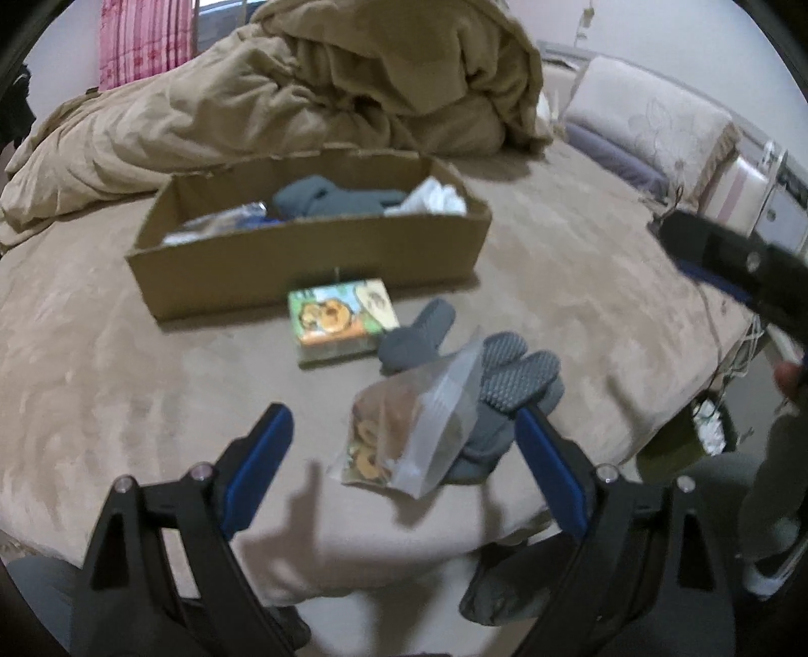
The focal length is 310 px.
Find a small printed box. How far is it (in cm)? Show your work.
Pixel: (338, 320)
Opposite edges: (293, 328), (394, 310)
Size in the image = √((394 - 293)² + (328 - 310)²) = 103 px
True size ≈ 6.2 cm
Distance from the camera = focal length × true size / size in the image = 310 × 6.2 / 103 = 18.7 cm
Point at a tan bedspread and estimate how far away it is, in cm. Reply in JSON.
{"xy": [447, 76], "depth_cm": 32.1}
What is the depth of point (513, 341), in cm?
19.6
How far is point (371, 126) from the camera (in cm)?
39.5
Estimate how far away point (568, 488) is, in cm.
6.6
